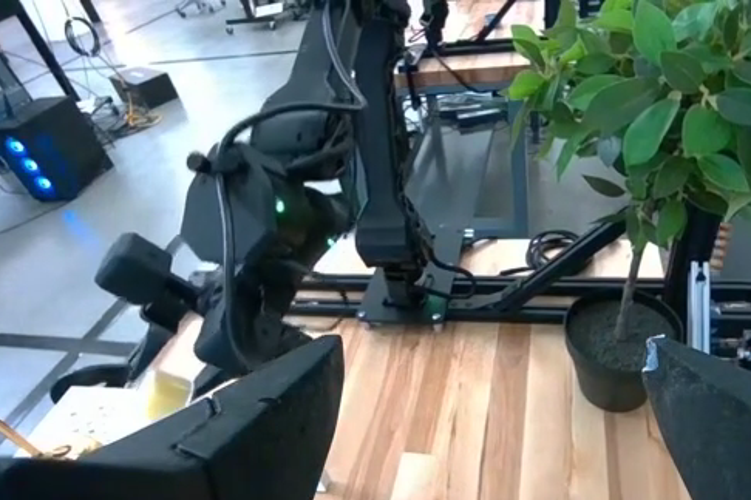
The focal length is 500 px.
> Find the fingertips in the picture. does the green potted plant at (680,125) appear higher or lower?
higher
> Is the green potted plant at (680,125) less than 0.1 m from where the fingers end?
no
